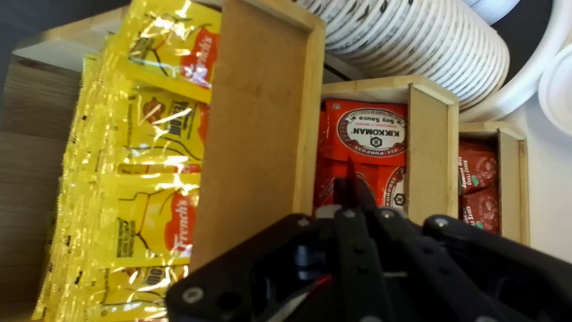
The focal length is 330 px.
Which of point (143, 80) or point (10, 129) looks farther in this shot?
point (10, 129)

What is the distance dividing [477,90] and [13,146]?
0.364 meters

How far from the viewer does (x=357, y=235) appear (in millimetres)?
106

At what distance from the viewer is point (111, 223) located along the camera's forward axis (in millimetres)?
138

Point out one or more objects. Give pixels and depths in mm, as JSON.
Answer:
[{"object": "red sachet", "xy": [372, 173], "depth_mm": 218}]

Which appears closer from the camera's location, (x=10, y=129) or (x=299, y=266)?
(x=299, y=266)

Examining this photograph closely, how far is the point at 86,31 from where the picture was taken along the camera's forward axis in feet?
0.561

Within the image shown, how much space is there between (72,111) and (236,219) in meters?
0.170

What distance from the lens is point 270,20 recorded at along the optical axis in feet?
0.463

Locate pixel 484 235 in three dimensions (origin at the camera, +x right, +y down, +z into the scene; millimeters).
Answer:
(67, 25, 113)

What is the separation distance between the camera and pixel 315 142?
0.148 meters

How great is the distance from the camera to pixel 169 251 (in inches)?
5.44

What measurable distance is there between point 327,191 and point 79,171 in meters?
0.143

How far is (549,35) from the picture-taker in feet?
0.928

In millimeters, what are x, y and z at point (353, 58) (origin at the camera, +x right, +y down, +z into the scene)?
(50, -79, 249)

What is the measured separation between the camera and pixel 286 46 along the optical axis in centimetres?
14.5

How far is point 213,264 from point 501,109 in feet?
1.054

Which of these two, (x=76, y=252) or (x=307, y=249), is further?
(x=76, y=252)
